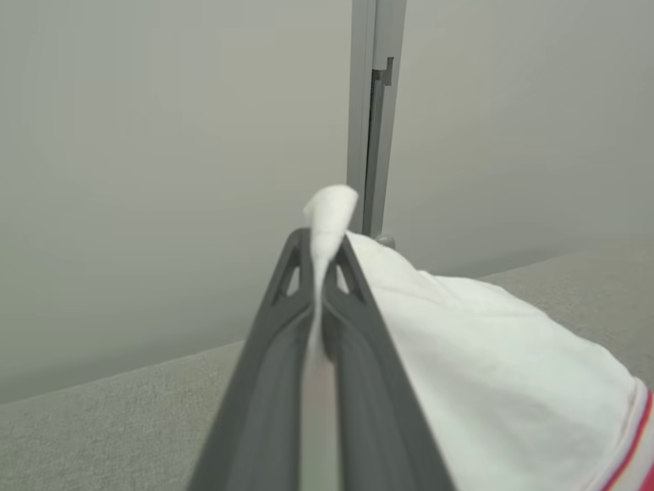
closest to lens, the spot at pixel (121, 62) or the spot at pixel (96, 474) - The spot at pixel (96, 474).
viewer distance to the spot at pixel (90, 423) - 257 mm.
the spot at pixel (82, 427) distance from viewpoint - 255 mm.
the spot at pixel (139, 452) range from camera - 240 mm.
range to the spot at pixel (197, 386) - 279 mm.
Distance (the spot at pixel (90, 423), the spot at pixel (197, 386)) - 65 mm.
